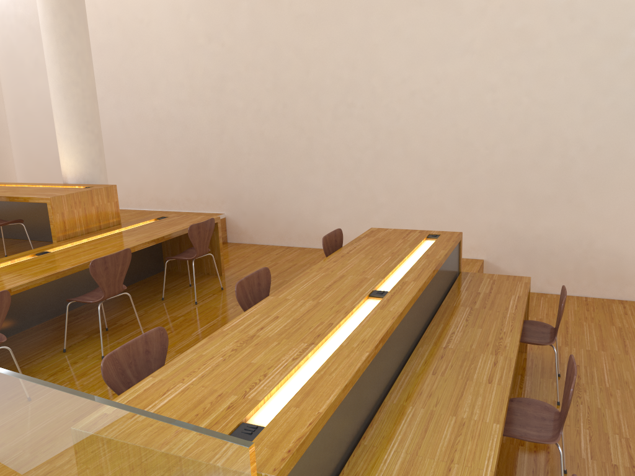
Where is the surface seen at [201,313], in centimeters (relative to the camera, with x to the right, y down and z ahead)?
(-96, 63, 453)

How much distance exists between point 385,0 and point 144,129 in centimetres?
348

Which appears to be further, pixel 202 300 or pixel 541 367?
pixel 202 300

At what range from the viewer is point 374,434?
2.25m

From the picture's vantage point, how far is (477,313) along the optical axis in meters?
3.51

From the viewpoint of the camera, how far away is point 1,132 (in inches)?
316

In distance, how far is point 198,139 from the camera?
6838mm

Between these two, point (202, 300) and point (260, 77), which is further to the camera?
point (260, 77)

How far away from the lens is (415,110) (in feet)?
18.7

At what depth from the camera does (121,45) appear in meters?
6.99

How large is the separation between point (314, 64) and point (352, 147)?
0.99 m

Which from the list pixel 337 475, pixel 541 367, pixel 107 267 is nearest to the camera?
pixel 337 475

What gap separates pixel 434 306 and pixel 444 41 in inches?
121

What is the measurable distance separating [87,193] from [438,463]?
399 cm

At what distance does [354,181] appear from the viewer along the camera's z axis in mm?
6142

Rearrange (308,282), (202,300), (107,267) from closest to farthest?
(308,282) < (107,267) < (202,300)

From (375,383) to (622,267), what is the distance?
12.8ft

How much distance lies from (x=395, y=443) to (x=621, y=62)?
14.1ft

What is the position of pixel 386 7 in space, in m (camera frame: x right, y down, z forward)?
(0.70, -2.34, 5.58)

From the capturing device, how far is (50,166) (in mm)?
7957

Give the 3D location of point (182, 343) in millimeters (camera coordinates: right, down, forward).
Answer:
(-970, 760, 3953)

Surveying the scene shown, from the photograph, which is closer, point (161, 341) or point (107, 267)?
point (161, 341)

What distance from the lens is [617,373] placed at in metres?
3.90
